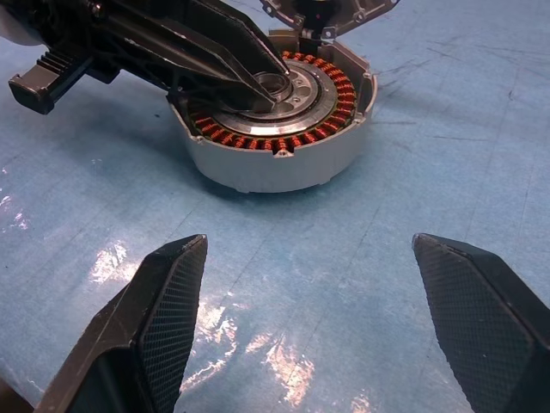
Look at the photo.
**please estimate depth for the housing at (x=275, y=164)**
~0.133 metres

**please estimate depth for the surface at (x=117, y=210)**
~0.156 metres

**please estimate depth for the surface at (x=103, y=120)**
~0.192 metres

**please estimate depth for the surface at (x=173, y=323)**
~0.074 metres

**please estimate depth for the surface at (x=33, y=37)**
~0.149 metres

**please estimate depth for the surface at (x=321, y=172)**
~0.143 metres

